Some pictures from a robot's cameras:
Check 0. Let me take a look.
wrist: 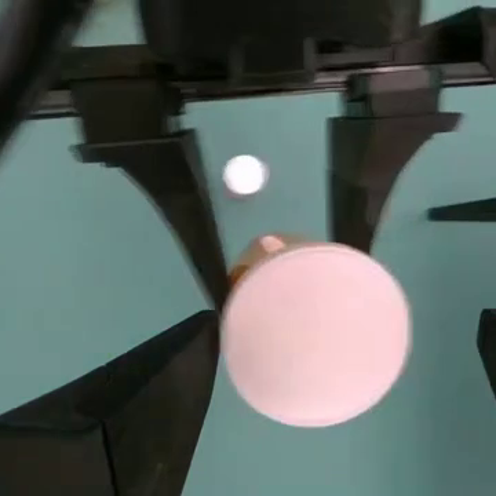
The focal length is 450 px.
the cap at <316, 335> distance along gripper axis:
1.4 centimeters.
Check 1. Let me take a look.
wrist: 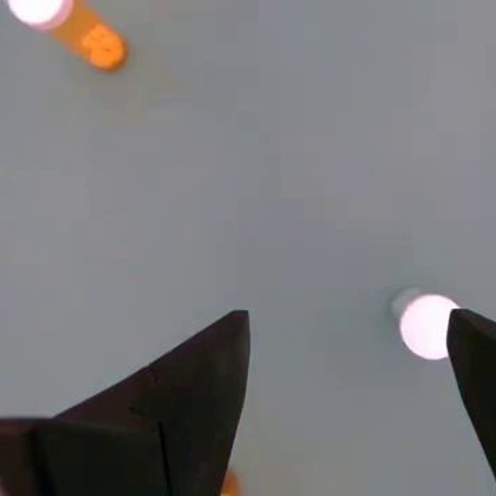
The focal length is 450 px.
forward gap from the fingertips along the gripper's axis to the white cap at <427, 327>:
5.9 centimeters.
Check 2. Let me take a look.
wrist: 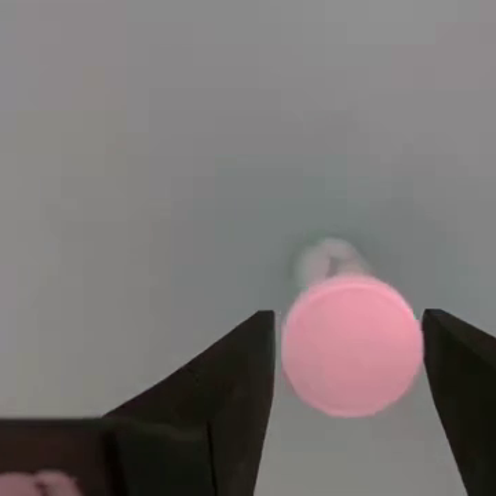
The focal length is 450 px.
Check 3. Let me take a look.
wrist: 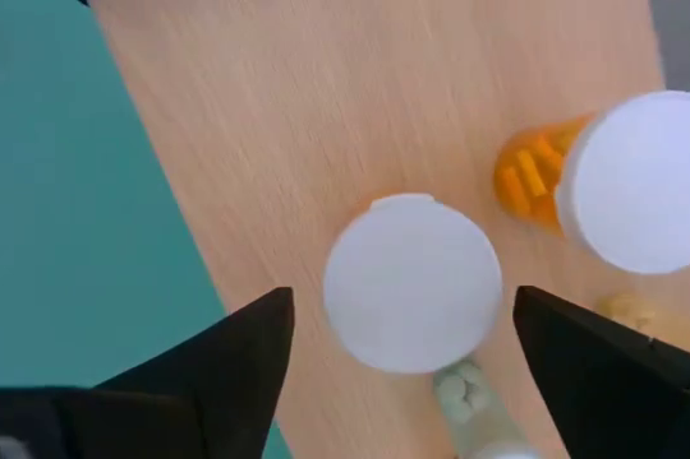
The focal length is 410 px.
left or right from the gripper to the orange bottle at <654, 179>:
Right.
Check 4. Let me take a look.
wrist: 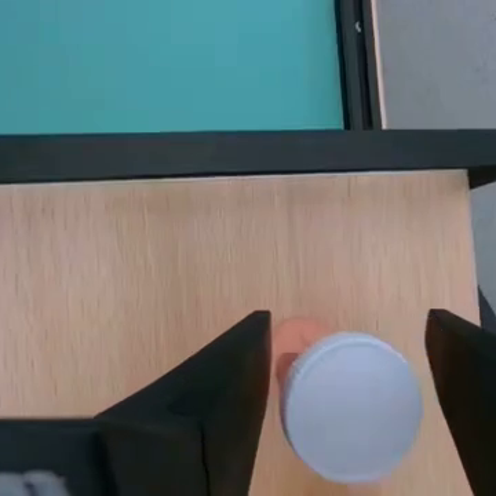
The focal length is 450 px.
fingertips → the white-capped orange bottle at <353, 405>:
2.9 centimeters.
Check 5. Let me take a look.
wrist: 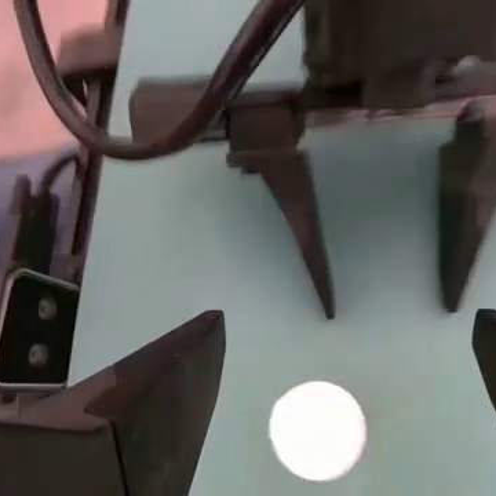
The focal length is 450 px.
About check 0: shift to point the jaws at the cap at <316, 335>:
0.7 centimeters to the left; 1.1 centimeters down.
